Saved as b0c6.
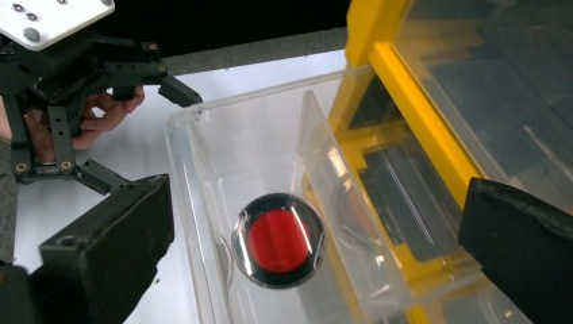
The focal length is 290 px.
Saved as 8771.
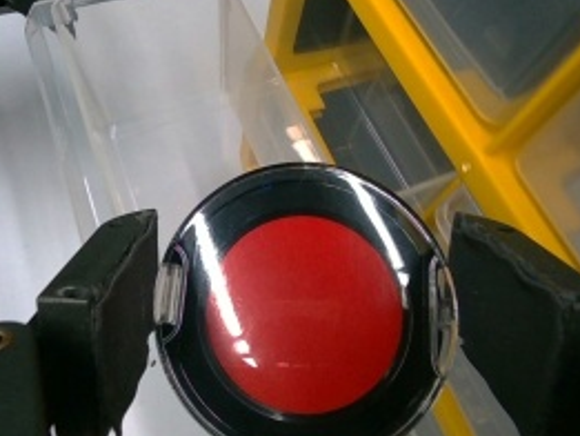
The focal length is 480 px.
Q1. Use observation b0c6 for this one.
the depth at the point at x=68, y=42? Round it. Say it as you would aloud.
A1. eight inches

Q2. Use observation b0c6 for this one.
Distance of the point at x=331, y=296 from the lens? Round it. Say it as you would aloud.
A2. twelve inches

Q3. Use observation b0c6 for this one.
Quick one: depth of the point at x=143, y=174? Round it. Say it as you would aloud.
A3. thirteen inches

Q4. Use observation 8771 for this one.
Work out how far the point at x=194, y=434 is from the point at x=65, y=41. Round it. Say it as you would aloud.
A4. nine inches

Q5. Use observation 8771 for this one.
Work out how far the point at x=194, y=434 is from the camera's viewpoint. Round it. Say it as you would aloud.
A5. twelve inches

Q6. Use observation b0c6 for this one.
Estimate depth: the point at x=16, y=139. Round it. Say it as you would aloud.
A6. seven inches

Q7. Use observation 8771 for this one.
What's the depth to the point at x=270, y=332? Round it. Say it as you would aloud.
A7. three inches

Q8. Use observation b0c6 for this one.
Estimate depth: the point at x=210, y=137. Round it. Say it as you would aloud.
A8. seven inches

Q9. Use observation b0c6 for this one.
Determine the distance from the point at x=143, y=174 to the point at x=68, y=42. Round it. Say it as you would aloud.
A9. seven inches

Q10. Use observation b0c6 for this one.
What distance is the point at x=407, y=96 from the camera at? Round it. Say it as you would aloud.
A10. five inches

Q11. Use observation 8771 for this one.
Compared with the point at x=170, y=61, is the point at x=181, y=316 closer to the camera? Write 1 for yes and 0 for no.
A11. 1

